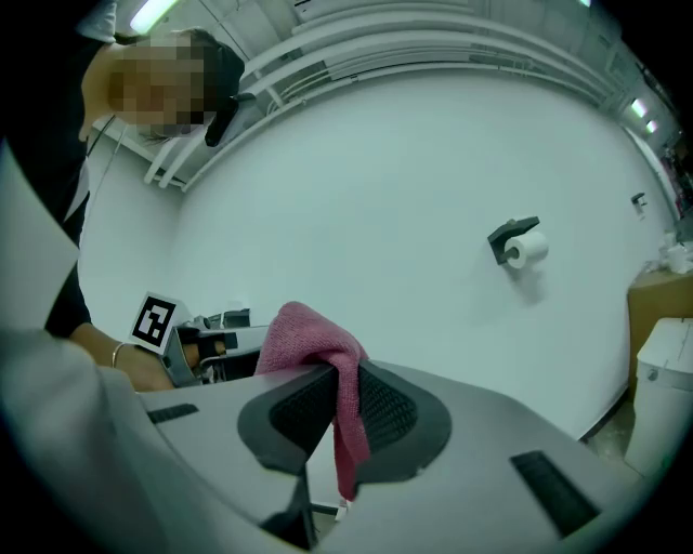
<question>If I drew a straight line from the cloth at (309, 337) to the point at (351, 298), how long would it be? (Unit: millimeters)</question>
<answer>441</answer>
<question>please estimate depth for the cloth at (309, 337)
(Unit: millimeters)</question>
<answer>97</answer>
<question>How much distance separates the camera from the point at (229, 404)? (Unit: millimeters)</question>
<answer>47</answer>
